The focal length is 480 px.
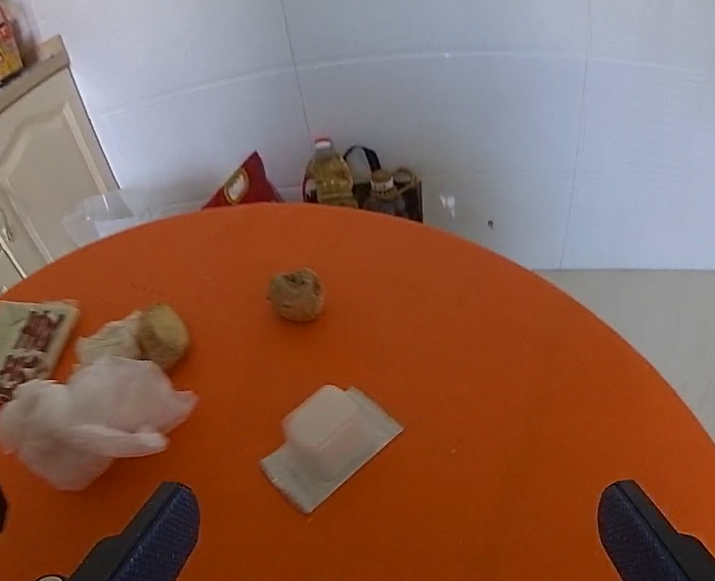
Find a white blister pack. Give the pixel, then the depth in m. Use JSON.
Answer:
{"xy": [332, 446], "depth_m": 0.156}

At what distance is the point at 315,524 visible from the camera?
14.6 centimetres

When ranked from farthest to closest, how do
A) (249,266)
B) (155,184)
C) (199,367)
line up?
1. (155,184)
2. (249,266)
3. (199,367)

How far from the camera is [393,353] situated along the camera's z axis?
19.5 centimetres

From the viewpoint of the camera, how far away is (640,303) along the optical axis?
105.5 centimetres

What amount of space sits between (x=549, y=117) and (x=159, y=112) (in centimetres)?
82.7

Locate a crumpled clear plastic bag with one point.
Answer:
[94,418]

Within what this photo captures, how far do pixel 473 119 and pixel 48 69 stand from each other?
0.91 meters

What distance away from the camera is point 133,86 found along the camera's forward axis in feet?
2.99

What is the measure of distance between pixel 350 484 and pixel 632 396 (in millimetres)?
112

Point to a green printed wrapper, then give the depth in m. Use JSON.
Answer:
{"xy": [25, 349], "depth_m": 0.220}

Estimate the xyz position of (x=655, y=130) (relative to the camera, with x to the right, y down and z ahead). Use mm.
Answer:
(629, -368, 859)

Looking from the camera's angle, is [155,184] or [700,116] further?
[155,184]

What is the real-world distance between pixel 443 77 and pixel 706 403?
0.88 metres

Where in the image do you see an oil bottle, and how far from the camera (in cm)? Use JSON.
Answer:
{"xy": [328, 175], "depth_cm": 96.2}

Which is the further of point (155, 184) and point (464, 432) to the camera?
point (155, 184)

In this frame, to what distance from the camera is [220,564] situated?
139 mm

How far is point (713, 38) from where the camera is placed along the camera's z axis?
2.231ft

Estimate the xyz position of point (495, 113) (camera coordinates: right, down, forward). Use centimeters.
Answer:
(27.2, -36.6, 90.8)

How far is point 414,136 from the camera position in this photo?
0.97 m

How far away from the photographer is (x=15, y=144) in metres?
0.74
